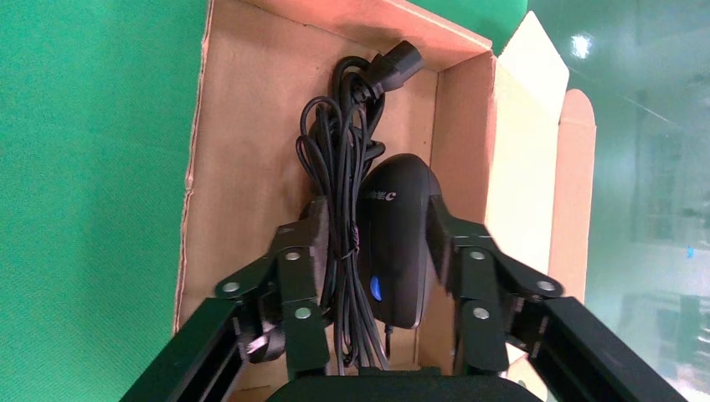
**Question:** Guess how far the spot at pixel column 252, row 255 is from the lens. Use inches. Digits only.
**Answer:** 8

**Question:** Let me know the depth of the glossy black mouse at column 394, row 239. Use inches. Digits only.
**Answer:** 7

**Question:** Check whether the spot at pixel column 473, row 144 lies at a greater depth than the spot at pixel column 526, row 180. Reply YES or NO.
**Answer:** NO

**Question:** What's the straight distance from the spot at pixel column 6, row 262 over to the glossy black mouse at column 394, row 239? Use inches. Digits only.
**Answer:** 7

